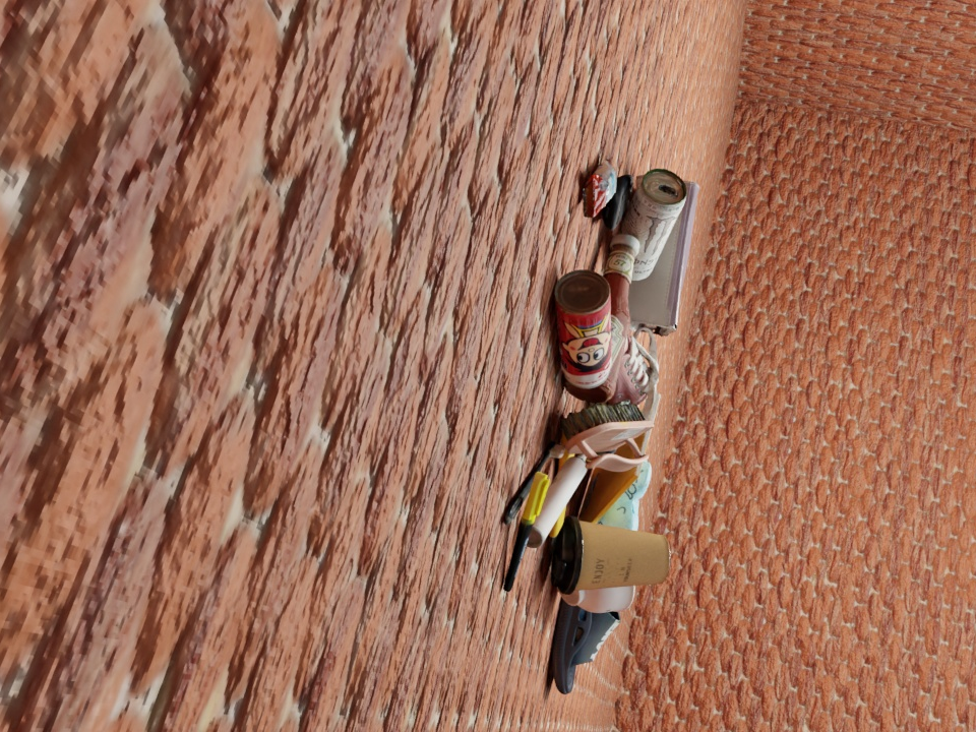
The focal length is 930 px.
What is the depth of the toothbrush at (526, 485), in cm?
91.4
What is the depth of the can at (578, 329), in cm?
92.6
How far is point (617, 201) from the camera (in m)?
1.055
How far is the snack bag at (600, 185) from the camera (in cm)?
95.5
